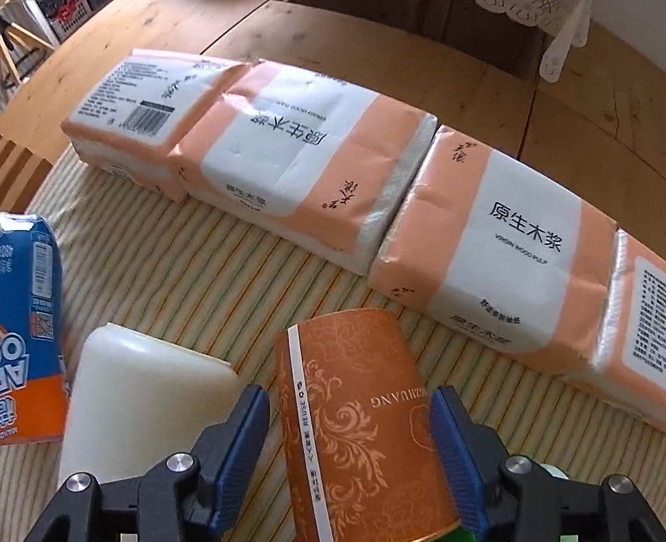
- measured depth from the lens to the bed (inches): No bed in view
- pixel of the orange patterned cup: (364,432)
